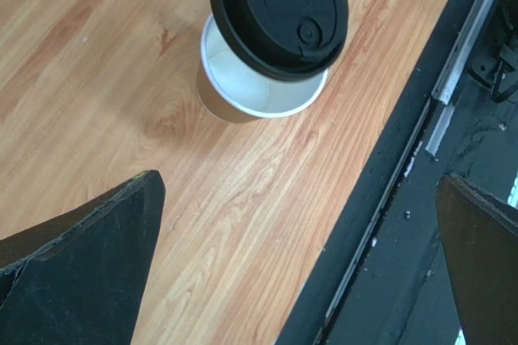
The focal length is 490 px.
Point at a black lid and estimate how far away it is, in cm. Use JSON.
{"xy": [280, 2], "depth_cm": 26.2}
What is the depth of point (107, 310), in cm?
10.7
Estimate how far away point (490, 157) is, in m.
0.497
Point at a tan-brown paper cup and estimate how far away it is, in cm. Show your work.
Pixel: (243, 96)
Endpoints: (201, 60), (304, 108)
Size in the image = √((304 - 201)² + (108 - 60)²) = 114 px
Physical size ≈ 7.4 cm
Distance from the camera = focal length × physical size / size in the image = 490 × 7.4 / 114 = 31.8 cm
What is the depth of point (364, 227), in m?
0.437
